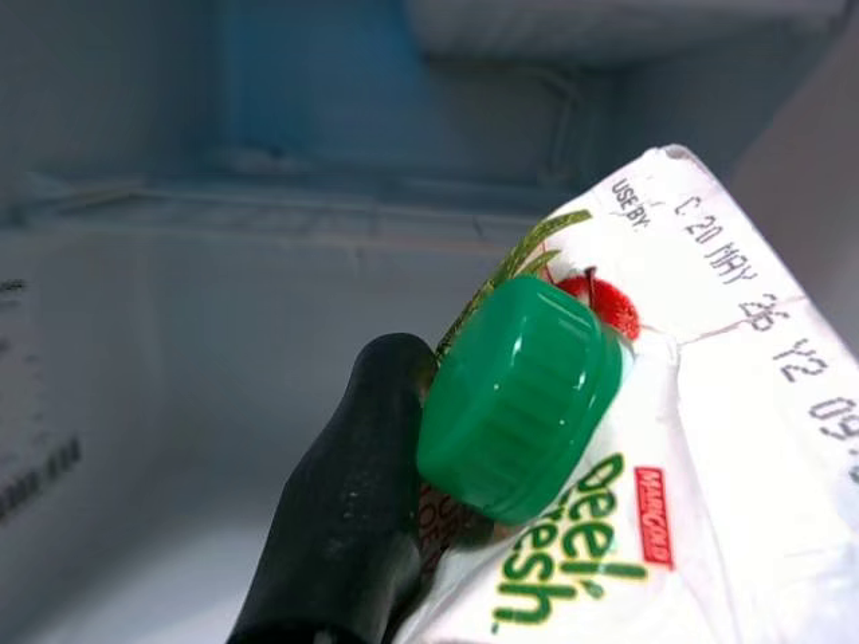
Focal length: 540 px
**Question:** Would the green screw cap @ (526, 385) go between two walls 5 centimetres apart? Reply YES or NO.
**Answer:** YES

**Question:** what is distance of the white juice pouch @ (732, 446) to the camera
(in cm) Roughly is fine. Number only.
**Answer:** 6

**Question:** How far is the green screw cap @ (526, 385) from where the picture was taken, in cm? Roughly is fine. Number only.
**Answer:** 6

